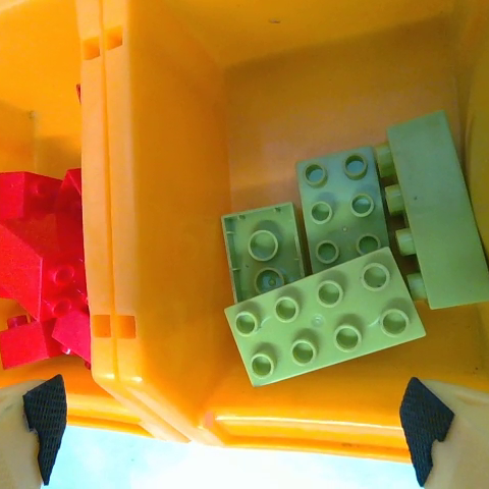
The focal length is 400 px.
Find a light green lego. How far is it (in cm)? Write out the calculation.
Position in the image: (349, 311)
Edge pixels: (241, 353), (407, 290)
Apparent size = sqrt((407 - 241)^2 + (353 - 290)^2) = 178 px
Actual size: about 6.2 cm
Depth = focal length * actual size / apparent size = 400 * 6.2 / 178 = 13.9 cm
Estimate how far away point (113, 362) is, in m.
0.12
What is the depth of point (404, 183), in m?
0.13
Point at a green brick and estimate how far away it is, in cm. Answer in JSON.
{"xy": [345, 226], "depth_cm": 15.9}
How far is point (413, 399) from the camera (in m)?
0.09
